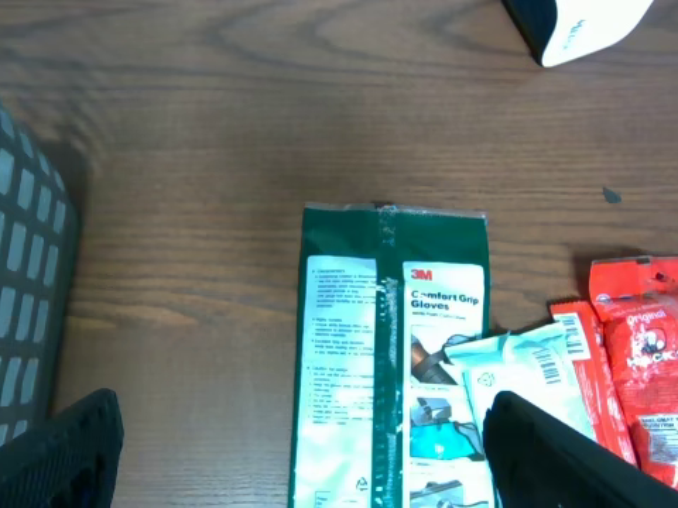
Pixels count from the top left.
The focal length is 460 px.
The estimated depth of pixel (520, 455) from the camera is 8.4 centimeters.
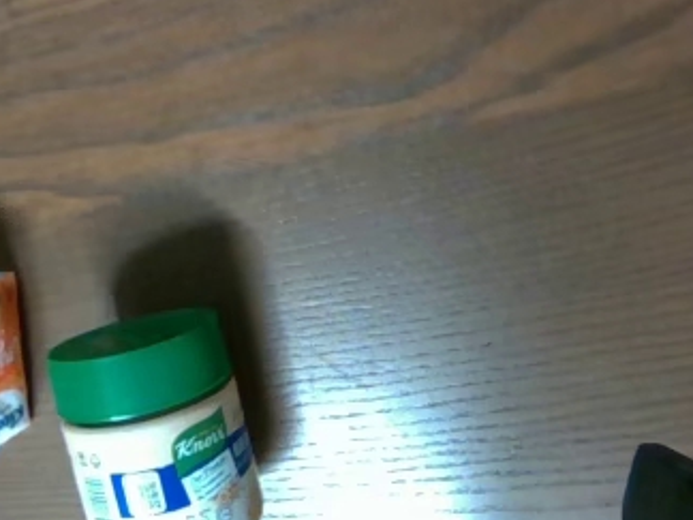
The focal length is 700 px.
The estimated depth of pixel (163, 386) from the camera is 22.5 centimeters.
